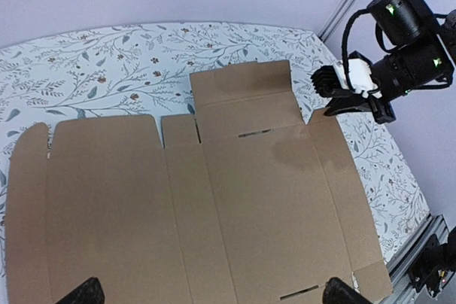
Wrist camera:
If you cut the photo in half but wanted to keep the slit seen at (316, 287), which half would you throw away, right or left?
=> left
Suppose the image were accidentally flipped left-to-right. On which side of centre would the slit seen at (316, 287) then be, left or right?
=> left
